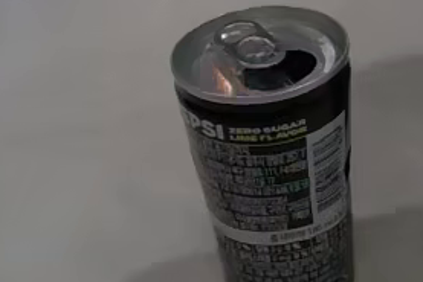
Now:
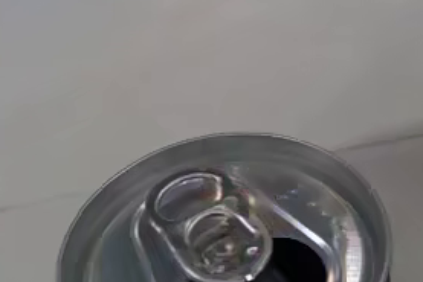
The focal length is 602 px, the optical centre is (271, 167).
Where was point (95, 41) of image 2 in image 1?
[116, 15]
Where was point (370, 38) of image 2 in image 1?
[340, 3]
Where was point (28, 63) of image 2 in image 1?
[62, 33]
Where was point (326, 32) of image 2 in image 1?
[304, 1]
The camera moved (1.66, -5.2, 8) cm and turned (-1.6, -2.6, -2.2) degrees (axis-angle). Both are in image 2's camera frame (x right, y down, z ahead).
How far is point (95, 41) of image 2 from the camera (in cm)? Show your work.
In image 1: (116, 15)
Lens distortion: small
Corrected for the turn = (116, 15) rotated by (1.6, 2.6, 2.2) degrees = (150, -7)
Parallax in x = 150 − 95 = 55 px
Pixels from centre = 150 − 271 = -121 px
Depth = (focal length × move right − pixels from centre × move ahead) ÷ parallax = (602 × 1.66 − (-121) × 8) ÷ 55 = (999.32 − (-968)) ÷ 55 = 1967.32 ÷ 55 = 35.8 cm
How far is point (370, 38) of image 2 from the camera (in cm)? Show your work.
In image 1: (340, 3)
Lens distortion: small
Corrected for the turn = (340, 3) rotated by (1.6, 2.6, 2.2) degrees = (375, -13)
Parallax in y = -13 − 38 = -51 px
Pixels from centre = -13 − 167 = -180 px
Depth = (focal length × move down − pixels from centre × move ahead) ÷ parallax = (602 × (-5.2) − (-180) × 8) ÷ (-51) = (-3130.4 − (-1440)) ÷ (-51) = -1690.4 ÷ (-51) = 33.1 cm
